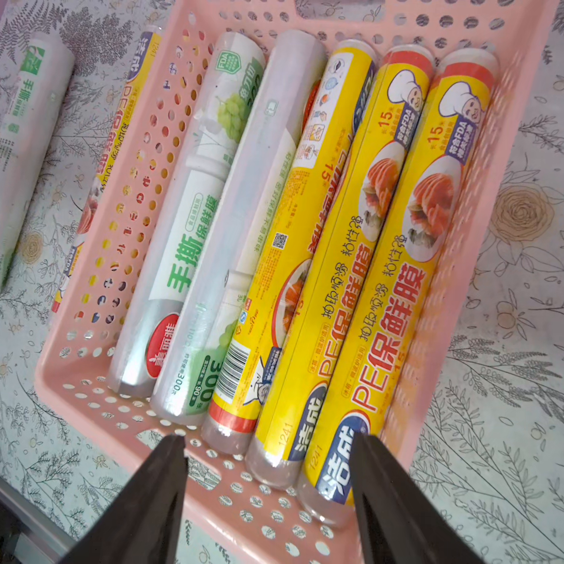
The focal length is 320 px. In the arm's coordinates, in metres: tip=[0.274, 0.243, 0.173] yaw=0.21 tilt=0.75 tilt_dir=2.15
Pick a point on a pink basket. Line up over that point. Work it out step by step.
Pink basket: pixel (256, 520)
Where the gripper would land: (327, 402)
Error right in the picture ≈ -0.041 m
Error up in the picture ≈ -0.061 m
Picture right, in the arm's axes = (cos(yaw), sin(yaw)) = (cos(0.21), sin(0.21)) = (0.978, 0.208)
Picture up, in the arm's axes = (-sin(yaw), cos(yaw)) = (-0.208, 0.978)
Move = error right × picture right + error up × picture up = -0.041 × (0.978, 0.208) + (-0.061) × (-0.208, 0.978) = (-0.027, -0.068) m
Target = tip + move = (0.274, 0.243) + (-0.027, -0.068) = (0.247, 0.175) m
Distance to move = √((-0.027)² + (-0.068)²) = 0.073 m
Lined up before the move (within 0.02 m)? 0.073 ≥ 0.02, so no
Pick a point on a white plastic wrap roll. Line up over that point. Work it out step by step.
White plastic wrap roll: pixel (2, 198)
Where the gripper would land: (327, 402)
Error right in the picture ≈ -0.370 m
Error up in the picture ≈ 0.193 m
Picture right, in the arm's axes = (cos(yaw), sin(yaw)) = (cos(0.21), sin(0.21)) = (0.978, 0.208)
Picture up, in the arm's axes = (-sin(yaw), cos(yaw)) = (-0.208, 0.978)
Move = error right × picture right + error up × picture up = -0.370 × (0.978, 0.208) + 0.193 × (-0.208, 0.978) = (-0.402, 0.112) m
Target = tip + move = (0.274, 0.243) + (-0.402, 0.112) = (-0.128, 0.355) m
Distance to move = √((-0.402)² + 0.112²) = 0.417 m
Lined up before the move (within 0.02 m)? 0.417 ≥ 0.02, so no
